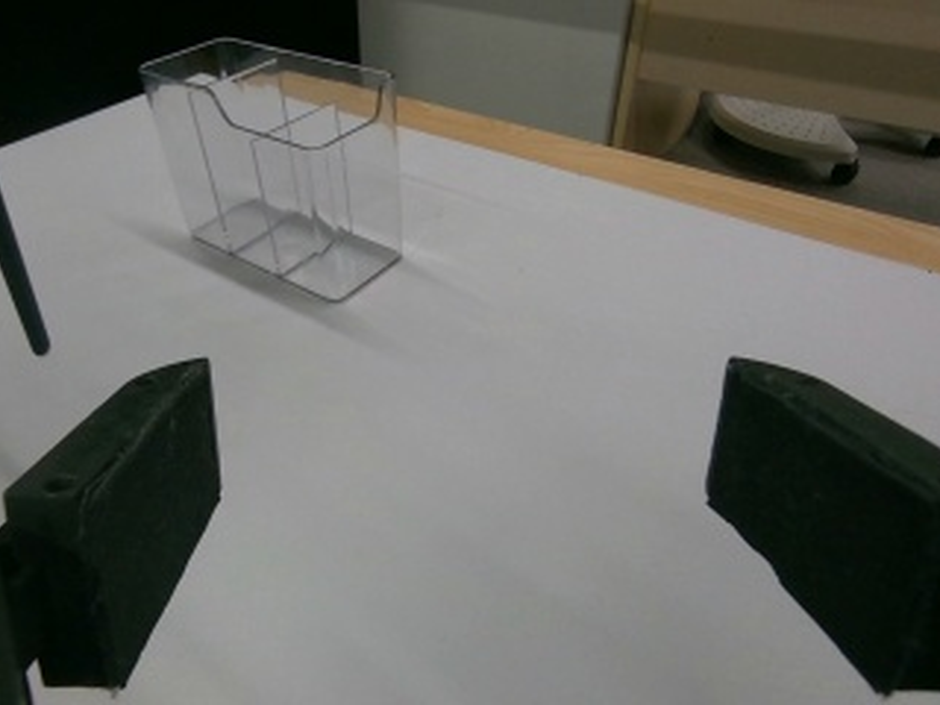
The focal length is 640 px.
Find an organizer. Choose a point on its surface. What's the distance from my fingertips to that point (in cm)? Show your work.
Where the fingertips would meet: at (457, 389), depth ≈ 11.2 cm
Organizer: at (277, 118), depth ≈ 34.7 cm
Ahead = object depth − fingertip depth = 34.7 − 11.2 = 23.5 cm
Right of the fingertips ≈ -7.9 cm
Down from the fingertips ≈ -13.3 cm
Total distance = √(ahead² + right² + down²) = √(23.5² + (-7.9)² + (-13.3)²) = 28.1 cm
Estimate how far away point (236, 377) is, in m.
0.295
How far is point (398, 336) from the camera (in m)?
0.312
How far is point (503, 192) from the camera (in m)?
0.416
